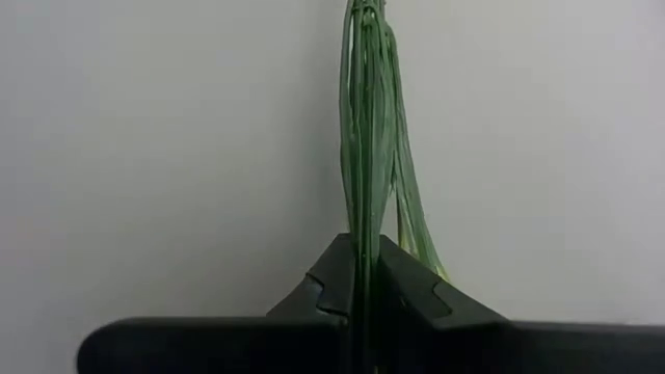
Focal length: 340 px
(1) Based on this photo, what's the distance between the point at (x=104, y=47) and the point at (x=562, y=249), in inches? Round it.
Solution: 9 in
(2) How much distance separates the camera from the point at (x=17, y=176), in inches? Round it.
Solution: 5 in
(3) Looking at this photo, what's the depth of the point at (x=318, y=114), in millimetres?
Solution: 149 mm
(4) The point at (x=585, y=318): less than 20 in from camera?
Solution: yes
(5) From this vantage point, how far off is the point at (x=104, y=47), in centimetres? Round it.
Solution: 13 cm
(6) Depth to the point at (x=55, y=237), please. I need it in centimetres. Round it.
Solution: 12 cm
